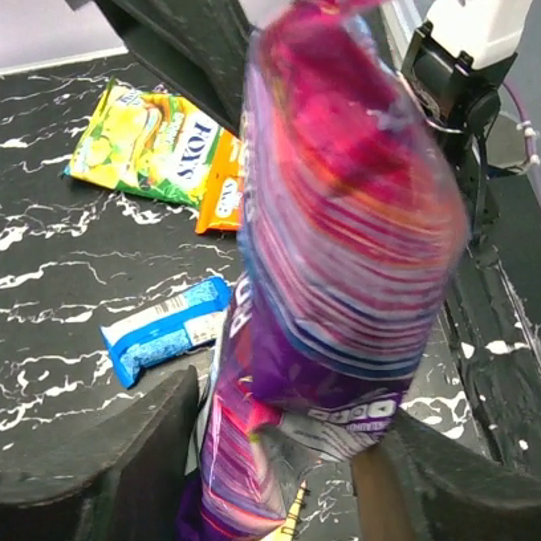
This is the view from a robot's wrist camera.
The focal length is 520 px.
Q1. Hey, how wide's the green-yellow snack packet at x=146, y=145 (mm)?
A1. Looks like 137 millimetres.

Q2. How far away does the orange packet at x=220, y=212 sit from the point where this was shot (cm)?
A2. 52.3 centimetres or so.

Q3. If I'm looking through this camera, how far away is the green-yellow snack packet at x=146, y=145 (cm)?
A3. Looks like 55.1 centimetres.

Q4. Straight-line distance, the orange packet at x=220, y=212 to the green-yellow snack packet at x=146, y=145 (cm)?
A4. Close to 11.7 centimetres.

